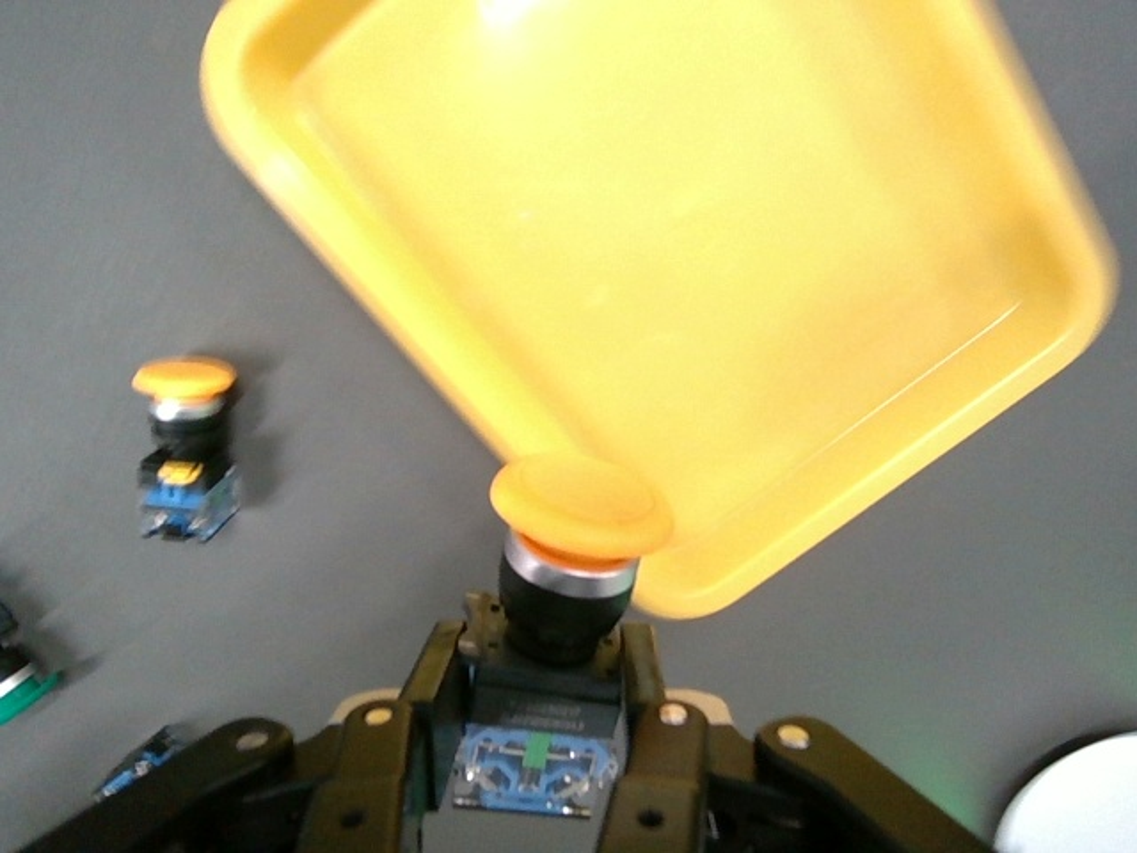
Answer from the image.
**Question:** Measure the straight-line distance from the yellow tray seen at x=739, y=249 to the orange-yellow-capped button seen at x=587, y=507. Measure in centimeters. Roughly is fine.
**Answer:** 22cm

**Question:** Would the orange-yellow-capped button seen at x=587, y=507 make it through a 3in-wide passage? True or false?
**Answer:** True

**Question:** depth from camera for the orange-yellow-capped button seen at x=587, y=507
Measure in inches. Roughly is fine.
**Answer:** 6in

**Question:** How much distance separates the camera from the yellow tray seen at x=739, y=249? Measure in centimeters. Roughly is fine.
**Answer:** 32cm

